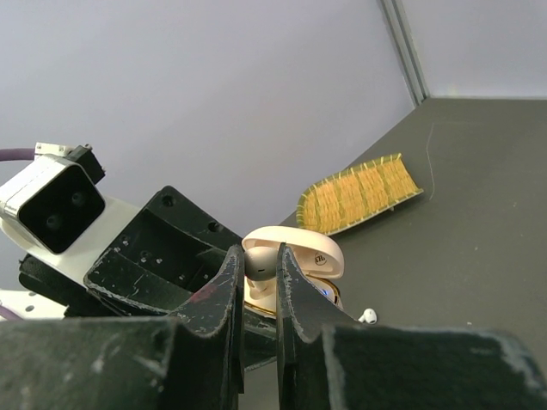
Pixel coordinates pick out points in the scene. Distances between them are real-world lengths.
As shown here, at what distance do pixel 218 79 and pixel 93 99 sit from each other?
213mm

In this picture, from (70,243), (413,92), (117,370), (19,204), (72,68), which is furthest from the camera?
(413,92)

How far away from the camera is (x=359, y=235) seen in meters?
0.55

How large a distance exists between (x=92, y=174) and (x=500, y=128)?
24.86 inches

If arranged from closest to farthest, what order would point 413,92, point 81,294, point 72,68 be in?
point 81,294, point 72,68, point 413,92

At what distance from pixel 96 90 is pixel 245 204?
13.25 inches

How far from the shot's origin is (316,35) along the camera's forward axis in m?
0.68

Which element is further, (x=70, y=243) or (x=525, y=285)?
(x=525, y=285)

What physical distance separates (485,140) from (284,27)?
0.42 m

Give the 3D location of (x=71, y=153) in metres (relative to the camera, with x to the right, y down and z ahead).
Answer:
(-0.118, -0.030, 0.196)

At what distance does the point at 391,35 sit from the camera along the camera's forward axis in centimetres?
74.7

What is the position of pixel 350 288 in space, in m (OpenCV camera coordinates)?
(0.110, 0.119, 0.481)

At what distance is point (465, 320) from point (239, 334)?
0.37m

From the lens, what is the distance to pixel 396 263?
0.47m

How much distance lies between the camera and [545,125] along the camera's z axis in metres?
0.52

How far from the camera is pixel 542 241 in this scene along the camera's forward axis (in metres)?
0.39

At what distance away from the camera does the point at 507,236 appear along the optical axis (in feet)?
1.36

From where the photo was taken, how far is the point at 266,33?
63.3cm

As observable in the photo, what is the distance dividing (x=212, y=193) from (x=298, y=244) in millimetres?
540

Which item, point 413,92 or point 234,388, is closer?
point 234,388

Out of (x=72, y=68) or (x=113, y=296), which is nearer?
(x=113, y=296)

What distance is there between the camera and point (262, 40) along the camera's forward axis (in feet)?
2.08

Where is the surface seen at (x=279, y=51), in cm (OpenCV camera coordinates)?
(1.1, -29.8, 65.3)
